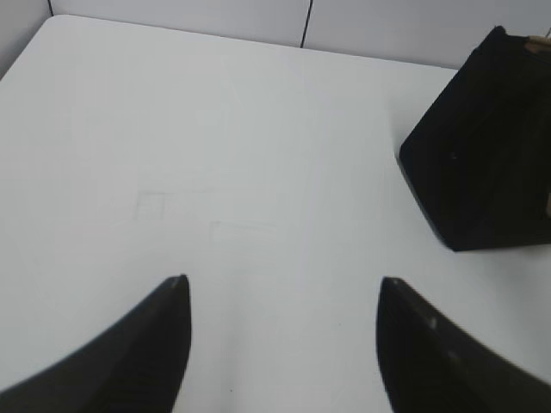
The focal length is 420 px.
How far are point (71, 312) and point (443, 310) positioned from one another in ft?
1.116

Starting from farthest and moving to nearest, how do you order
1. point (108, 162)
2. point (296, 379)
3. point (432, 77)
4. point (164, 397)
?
point (432, 77) > point (108, 162) > point (296, 379) > point (164, 397)

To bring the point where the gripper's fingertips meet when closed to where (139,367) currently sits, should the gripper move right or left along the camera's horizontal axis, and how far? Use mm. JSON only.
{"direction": "left", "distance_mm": 28}

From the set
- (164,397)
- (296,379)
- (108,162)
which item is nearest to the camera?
(164,397)

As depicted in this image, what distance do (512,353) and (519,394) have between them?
15.06 inches

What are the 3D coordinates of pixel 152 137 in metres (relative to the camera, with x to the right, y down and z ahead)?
(-0.158, -0.072, 0.535)

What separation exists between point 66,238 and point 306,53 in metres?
0.488

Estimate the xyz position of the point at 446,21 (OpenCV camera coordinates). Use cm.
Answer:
(26.2, -26.8, 66.3)

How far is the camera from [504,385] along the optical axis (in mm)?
70

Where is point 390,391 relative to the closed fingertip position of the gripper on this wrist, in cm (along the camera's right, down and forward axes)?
(2.6, 1.7, -1.2)

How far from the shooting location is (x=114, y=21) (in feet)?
2.388

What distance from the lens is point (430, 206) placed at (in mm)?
480

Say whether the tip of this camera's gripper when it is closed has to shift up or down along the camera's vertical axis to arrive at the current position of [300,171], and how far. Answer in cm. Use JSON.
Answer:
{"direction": "up", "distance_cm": 6.1}

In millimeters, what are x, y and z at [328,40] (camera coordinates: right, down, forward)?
(84, -255, 705)

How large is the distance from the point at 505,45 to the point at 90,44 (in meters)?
0.583

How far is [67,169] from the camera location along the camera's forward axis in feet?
1.576

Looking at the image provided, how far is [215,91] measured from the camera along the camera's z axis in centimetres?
61.8

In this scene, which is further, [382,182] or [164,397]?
[382,182]

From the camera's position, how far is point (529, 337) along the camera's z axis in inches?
15.77

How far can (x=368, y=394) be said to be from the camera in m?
0.349

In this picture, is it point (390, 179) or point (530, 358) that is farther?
point (390, 179)

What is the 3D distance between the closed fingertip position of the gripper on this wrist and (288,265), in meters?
0.308

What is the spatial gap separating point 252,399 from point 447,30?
2.003 ft

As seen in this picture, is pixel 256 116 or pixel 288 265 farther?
pixel 256 116

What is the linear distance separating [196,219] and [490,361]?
39.4cm

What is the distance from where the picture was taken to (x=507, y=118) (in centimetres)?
38.2

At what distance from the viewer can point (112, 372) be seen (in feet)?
0.236
